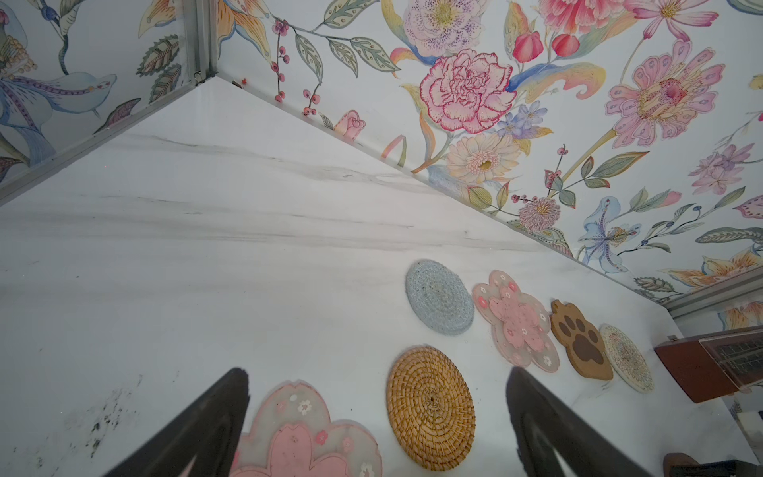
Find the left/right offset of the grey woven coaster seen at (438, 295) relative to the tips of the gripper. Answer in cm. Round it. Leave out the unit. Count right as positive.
9
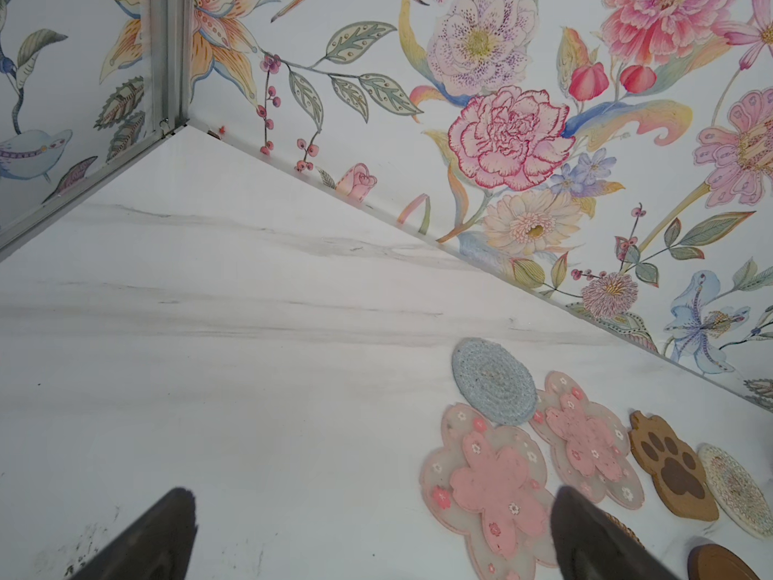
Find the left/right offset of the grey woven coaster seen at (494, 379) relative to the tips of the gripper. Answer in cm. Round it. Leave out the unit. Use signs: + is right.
14
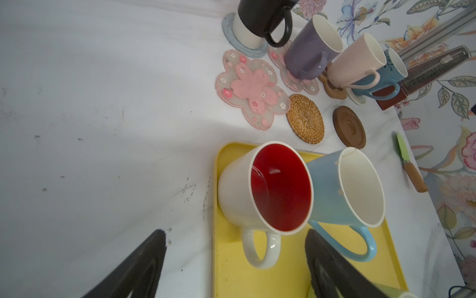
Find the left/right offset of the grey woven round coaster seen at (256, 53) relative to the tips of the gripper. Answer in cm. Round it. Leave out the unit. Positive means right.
5
